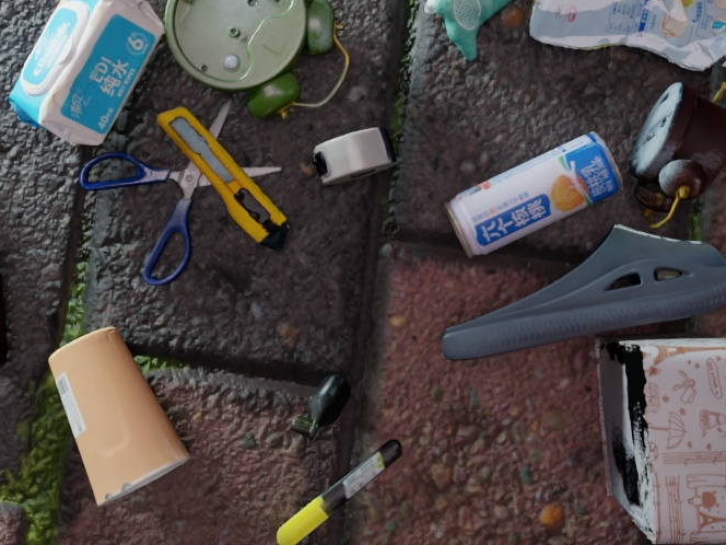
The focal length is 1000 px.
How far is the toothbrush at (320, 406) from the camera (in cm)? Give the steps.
Edge pixels: (345, 377), (303, 436)
True size across the view ≈ 5.1 cm
Size in pixels = √((345 - 303)² + (436 - 377)²) = 72 px
Distance = focal length × true size / size in pixels = 1000 × 5.1 / 72 = 70.8 cm
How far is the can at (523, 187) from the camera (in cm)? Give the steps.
Edge pixels: (454, 231), (614, 158)
True size across the view ≈ 14.1 cm
Size in pixels = √((614 - 454)² + (231 - 158)²) = 176 px
Distance = focal length × true size / size in pixels = 1000 × 14.1 / 176 = 80.1 cm
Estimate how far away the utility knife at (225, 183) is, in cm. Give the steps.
Edge pixels: (170, 109), (282, 247)
True size across the view ≈ 14.7 cm
Size in pixels = √((282 - 170)² + (247 - 109)²) = 178 px
Distance = focal length × true size / size in pixels = 1000 × 14.7 / 178 = 82.6 cm
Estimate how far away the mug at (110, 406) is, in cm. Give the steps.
Edge pixels: (72, 340), (145, 486)
True size across the view ≈ 12.9 cm
Size in pixels = √((145 - 72)² + (486 - 340)²) = 163 px
Distance = focal length × true size / size in pixels = 1000 × 12.9 / 163 = 79.1 cm
